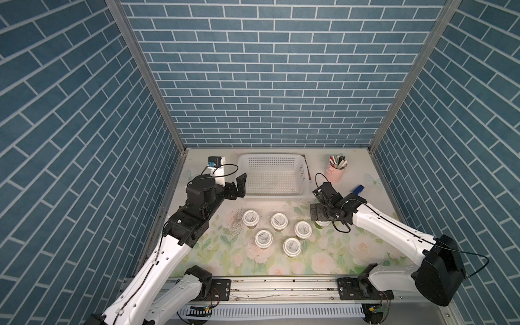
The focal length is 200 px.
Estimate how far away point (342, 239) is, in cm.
88.5
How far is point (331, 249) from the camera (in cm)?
85.4
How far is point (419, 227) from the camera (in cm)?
89.3
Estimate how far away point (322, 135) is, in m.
1.198
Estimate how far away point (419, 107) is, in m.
0.890
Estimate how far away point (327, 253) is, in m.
0.844
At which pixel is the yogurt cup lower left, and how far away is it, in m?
(263, 239), 0.816 m
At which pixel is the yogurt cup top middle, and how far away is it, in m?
(279, 221), 0.863 m
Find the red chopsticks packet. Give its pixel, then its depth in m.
(307, 165), 1.137 m
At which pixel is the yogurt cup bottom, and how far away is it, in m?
(292, 247), 0.793 m
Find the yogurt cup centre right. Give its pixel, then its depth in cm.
(303, 230), 84.2 cm
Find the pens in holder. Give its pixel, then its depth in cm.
(339, 162), 103.4 cm
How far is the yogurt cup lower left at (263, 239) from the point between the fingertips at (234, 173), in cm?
31.1
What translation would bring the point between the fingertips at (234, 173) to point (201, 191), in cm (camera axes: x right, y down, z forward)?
-4.0, 3.3, -22.6
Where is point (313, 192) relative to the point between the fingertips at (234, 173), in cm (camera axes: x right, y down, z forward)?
27.5, 6.5, -2.2
